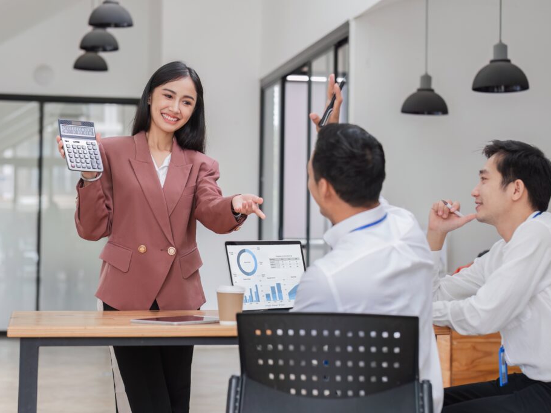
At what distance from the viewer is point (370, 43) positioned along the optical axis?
481 centimetres

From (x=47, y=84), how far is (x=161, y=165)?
18.9 ft

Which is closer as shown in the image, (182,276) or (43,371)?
(182,276)

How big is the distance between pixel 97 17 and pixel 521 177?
355cm

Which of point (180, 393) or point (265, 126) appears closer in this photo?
point (180, 393)

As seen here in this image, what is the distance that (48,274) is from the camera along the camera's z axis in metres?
7.78

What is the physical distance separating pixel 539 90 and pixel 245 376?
4.23 m

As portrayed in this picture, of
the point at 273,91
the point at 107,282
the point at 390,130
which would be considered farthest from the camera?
the point at 273,91

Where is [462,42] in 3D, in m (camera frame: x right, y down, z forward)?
(1.25, -1.10, 5.13)

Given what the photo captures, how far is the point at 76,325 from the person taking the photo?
1871 mm

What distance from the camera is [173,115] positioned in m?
2.39

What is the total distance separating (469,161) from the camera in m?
5.14

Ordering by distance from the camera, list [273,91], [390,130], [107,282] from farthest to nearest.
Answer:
[273,91]
[390,130]
[107,282]

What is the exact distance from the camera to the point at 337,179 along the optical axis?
1.59 m

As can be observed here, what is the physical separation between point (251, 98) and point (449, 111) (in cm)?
264

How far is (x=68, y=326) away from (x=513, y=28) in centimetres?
416

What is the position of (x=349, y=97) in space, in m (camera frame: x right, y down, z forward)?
(0.48, -0.70, 4.89)

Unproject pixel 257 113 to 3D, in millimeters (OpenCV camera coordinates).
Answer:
(-170, -900, 7381)

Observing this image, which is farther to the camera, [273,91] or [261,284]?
[273,91]

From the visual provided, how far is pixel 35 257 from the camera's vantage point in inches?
305

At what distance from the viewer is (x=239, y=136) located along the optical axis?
733 centimetres

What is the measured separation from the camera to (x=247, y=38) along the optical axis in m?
7.33

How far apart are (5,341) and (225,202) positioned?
5.65 meters
